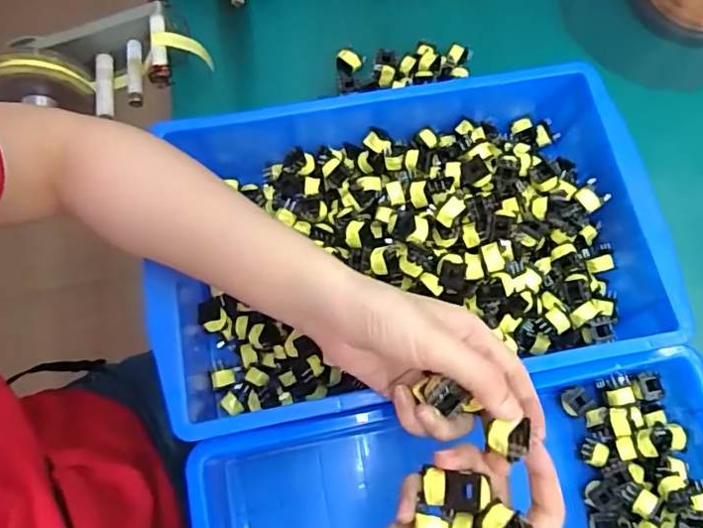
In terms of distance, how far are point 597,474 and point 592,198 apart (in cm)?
20.9

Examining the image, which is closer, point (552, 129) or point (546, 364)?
point (546, 364)

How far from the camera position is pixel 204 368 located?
42.9 cm

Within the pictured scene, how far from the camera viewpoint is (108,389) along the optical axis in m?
0.62

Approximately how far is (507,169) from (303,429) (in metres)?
0.24

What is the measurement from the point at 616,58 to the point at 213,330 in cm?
50.8

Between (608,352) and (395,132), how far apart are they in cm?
23.8

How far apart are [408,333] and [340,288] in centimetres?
4.6

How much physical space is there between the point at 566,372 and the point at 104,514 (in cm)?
37.6

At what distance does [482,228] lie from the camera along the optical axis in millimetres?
399

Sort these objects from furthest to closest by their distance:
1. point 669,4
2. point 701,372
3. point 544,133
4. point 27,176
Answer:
point 669,4 → point 544,133 → point 701,372 → point 27,176

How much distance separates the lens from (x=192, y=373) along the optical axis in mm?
425

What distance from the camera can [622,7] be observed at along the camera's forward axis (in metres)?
0.59

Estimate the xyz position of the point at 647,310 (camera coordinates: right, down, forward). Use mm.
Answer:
(230, 36, 432)

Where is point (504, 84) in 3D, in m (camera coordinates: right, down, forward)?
(0.122, -0.143, 0.448)

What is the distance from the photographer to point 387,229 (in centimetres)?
41.8

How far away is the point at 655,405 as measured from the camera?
432mm

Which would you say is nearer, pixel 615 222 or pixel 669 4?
pixel 615 222

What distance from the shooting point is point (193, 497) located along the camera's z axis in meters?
0.36

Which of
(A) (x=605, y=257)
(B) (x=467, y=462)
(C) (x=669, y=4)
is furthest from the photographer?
(C) (x=669, y=4)

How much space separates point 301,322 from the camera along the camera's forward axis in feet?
1.07

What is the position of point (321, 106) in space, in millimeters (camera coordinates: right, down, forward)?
(-23, -120, 432)

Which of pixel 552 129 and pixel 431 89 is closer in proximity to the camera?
pixel 431 89
